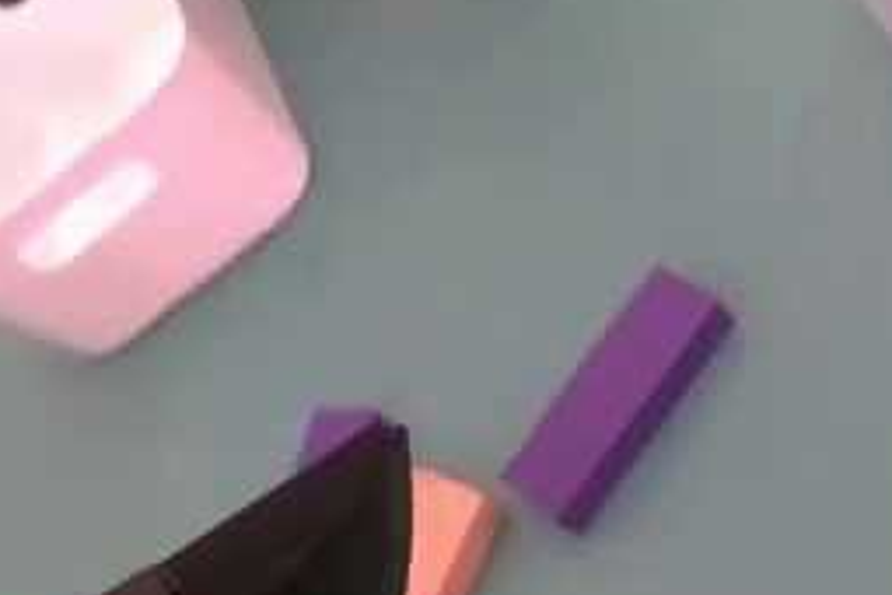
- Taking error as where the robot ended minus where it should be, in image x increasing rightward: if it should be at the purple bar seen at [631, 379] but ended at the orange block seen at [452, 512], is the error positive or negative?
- negative
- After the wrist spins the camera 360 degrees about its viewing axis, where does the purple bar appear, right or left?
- right
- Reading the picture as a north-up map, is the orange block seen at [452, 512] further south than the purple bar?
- yes
